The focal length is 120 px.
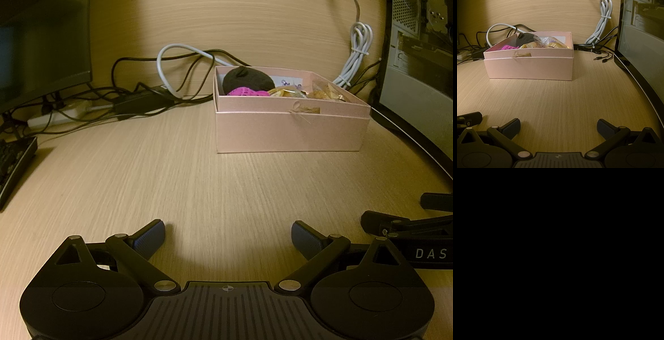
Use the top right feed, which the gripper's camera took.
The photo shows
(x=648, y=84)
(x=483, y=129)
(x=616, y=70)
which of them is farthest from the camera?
(x=616, y=70)

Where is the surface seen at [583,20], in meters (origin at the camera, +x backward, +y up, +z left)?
(-0.353, 0.220, -0.079)

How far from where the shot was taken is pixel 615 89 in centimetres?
20.8

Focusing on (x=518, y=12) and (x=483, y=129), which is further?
(x=518, y=12)

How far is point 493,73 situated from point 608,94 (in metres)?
0.241

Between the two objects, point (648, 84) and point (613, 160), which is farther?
point (648, 84)

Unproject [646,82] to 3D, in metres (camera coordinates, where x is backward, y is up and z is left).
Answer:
(-0.169, 0.007, -0.155)

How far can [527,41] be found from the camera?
0.299 metres

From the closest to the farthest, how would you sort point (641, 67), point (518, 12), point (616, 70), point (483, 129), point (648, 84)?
point (483, 129), point (648, 84), point (641, 67), point (616, 70), point (518, 12)

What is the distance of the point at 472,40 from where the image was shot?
39.5 centimetres

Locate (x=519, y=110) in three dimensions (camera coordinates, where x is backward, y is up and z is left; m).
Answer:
(-0.162, -0.038, 0.060)

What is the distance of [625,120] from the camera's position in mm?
146

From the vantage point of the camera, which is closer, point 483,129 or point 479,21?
point 483,129

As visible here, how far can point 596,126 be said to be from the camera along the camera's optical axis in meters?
0.138

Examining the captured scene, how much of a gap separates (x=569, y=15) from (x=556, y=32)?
97mm

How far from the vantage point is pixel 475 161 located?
0.037 metres

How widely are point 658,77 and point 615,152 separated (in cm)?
16.5

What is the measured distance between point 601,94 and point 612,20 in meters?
0.298

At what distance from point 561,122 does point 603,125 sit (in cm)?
5.8

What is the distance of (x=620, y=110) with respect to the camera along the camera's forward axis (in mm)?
161

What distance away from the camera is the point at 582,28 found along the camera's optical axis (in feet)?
1.208

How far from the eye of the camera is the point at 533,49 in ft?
0.661

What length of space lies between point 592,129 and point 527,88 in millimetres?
133
